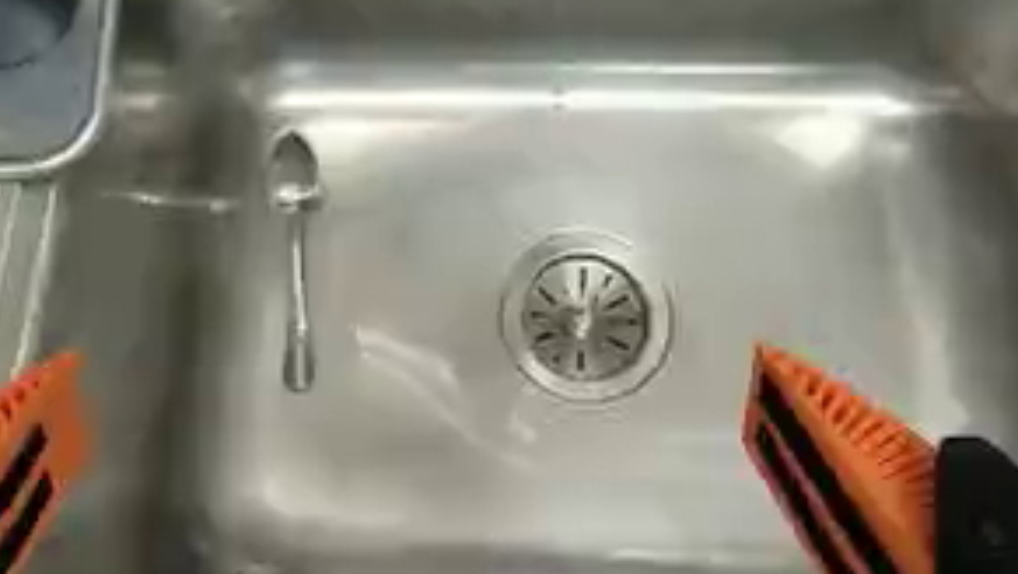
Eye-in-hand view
Give your best guess for how wide the drain at [578, 316] is. I need it in metres. Roughly is fine. Leave out the unit.
0.11

If I'm looking through this camera, how far away is the drain at [578, 316] in metres? Roughly is fine. Leave out the unit.
0.55

